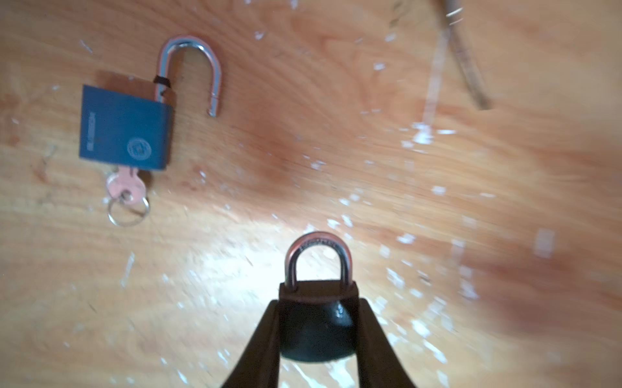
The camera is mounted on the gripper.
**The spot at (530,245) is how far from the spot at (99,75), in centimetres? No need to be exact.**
approximately 36 cm

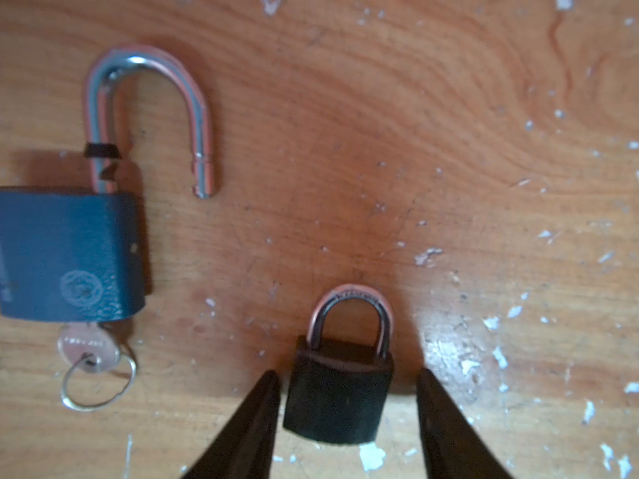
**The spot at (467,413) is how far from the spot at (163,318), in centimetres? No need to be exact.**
approximately 11 cm

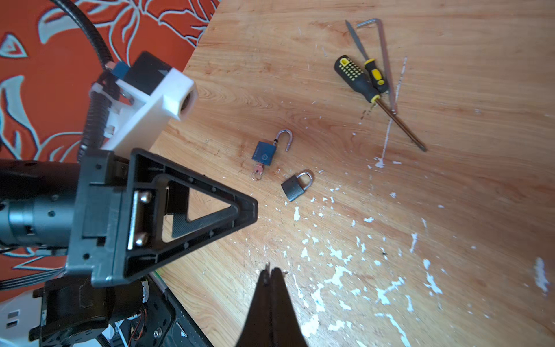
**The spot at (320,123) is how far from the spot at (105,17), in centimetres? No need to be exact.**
approximately 54 cm

